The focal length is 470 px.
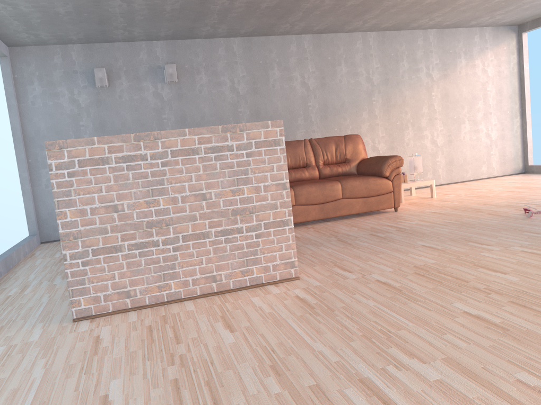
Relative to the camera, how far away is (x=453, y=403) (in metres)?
1.52

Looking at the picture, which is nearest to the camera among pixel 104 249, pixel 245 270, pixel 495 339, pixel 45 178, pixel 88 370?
pixel 495 339

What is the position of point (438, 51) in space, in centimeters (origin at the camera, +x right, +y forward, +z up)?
(266, 743, 240)

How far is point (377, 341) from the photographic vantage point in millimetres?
2040

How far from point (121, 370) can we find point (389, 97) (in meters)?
6.24

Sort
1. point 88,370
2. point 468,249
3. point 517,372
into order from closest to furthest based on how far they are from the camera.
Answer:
point 517,372, point 88,370, point 468,249

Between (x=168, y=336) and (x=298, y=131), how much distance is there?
4.93m

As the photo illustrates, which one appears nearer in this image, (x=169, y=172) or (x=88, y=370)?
(x=88, y=370)

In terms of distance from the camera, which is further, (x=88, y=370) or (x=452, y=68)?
(x=452, y=68)

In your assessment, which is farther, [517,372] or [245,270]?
[245,270]

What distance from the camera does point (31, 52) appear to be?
230 inches

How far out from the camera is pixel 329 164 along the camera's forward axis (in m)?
5.98

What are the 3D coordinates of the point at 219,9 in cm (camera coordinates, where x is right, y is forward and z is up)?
(-56, 519, 214)

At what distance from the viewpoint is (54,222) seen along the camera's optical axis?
19.9 feet

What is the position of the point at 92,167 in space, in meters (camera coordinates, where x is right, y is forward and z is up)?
(-1.03, 2.72, 0.20)

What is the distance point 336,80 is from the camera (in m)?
6.99

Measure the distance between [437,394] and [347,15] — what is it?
541cm

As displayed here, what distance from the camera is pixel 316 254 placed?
3.79 m

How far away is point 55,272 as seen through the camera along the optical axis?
4.20m

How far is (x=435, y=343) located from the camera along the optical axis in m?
1.96

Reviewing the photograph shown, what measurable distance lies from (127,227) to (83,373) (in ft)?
3.16

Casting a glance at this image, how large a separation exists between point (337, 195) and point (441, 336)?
327 centimetres

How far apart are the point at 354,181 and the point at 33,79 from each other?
163 inches
